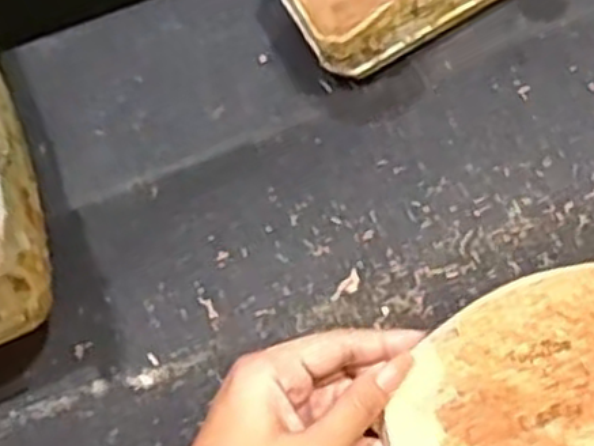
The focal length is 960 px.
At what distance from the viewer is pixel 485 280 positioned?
459 millimetres

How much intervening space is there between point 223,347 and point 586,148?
0.677ft

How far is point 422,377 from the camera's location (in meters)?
0.405

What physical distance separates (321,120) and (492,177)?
3.56 inches

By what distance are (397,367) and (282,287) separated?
101mm

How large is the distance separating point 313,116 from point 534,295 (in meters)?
0.145

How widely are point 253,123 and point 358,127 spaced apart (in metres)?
0.051

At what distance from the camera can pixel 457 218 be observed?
47.5cm

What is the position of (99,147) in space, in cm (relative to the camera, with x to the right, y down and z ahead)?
(-9.4, -3.7, 49.9)

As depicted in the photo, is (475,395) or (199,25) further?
(199,25)

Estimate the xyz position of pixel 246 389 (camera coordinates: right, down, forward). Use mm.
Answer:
(-18, 65, 385)

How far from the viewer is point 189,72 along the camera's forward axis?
19.85 inches

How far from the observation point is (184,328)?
0.493 m

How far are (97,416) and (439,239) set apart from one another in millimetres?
183

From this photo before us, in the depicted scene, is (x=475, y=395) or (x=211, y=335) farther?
(x=211, y=335)

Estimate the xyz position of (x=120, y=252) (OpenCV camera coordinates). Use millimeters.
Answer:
(-84, 14, 496)

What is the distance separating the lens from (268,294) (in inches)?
19.19

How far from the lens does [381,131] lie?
0.480 meters

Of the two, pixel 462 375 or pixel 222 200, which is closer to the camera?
pixel 462 375

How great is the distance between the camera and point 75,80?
1.697ft

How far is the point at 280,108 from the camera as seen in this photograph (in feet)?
1.590
